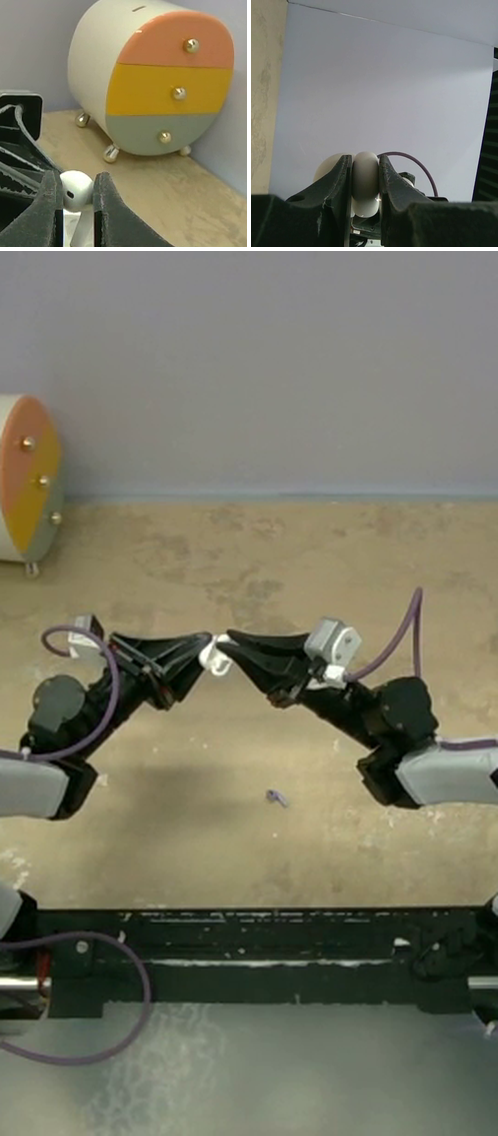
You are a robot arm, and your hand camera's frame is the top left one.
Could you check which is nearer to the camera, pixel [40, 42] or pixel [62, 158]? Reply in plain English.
Pixel [62, 158], I think.

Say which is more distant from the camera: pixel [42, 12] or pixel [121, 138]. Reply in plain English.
Looks like pixel [42, 12].

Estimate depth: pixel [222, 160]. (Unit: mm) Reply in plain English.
Maybe 708 mm.

